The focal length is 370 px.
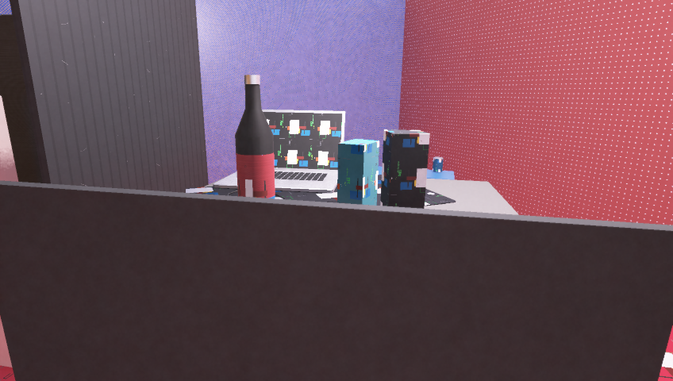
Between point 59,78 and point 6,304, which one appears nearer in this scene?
point 6,304

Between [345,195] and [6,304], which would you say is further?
[345,195]

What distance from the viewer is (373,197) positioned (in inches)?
35.61

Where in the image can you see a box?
(404, 168)

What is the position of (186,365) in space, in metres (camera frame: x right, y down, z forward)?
(-0.210, 0.246, 0.527)

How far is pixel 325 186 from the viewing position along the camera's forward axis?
1078mm

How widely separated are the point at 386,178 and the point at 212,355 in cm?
40.8

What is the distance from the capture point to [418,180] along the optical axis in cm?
68.4

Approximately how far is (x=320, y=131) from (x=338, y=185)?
47.5 cm

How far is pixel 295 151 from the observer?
1.291 metres

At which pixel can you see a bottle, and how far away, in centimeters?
[255, 146], 72.6 centimeters

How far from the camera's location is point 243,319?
1.609 ft

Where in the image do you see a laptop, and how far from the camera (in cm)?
[302,150], 128.9 cm

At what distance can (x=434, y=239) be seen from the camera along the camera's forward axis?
1.368ft

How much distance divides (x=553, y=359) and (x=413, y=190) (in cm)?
34.2

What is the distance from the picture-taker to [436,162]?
9.279 feet

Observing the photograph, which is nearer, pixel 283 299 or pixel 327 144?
pixel 283 299

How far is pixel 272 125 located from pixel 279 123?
0.026 m

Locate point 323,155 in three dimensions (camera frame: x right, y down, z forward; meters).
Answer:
(-0.045, -0.118, 1.279)

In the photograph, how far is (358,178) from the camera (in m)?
0.834
